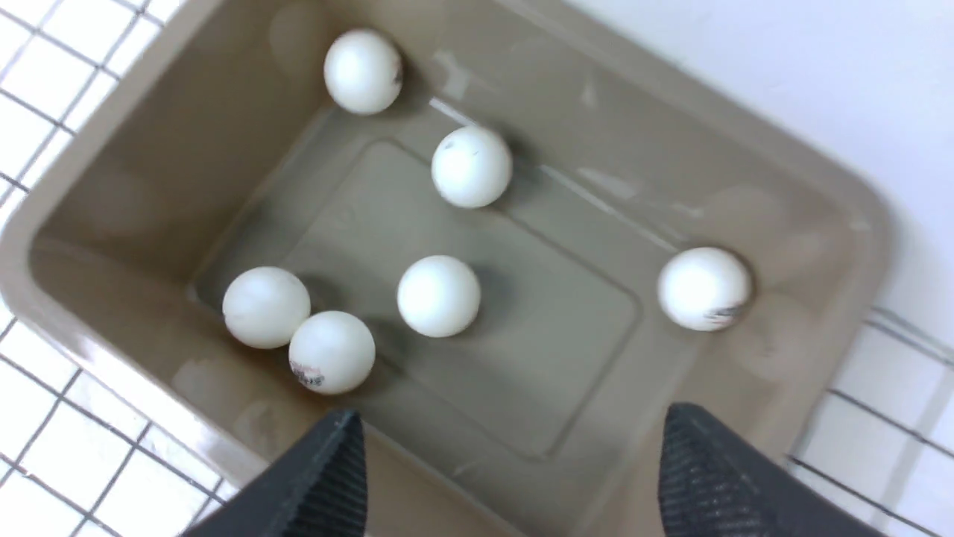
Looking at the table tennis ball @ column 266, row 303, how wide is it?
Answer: about 0.032 meters
